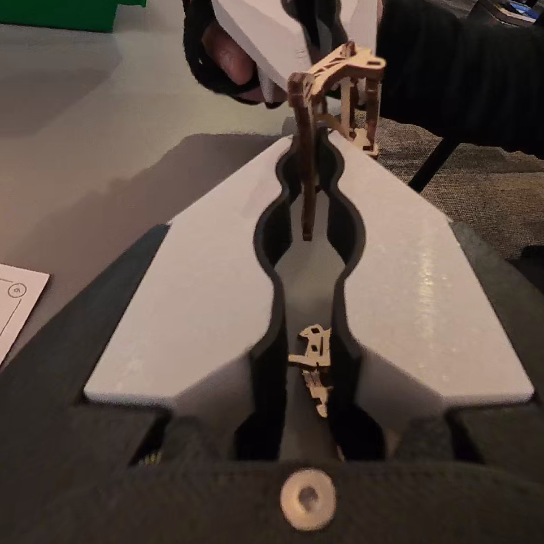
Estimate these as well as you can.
does the point at (227, 13) sit closer to the lens than the point at (531, 471) does
Reply YES or NO.

NO

does the point at (91, 130) sit closer to the lens than the point at (336, 214) does
Reply YES or NO.

NO

does the point at (114, 2) sit closer to the lens than the point at (371, 294) does
Reply YES or NO.

NO

what depth is the point at (51, 40) at

29.2 cm

What's the length of the vector from the point at (114, 2) to the point at (371, 294)?

31.4 cm

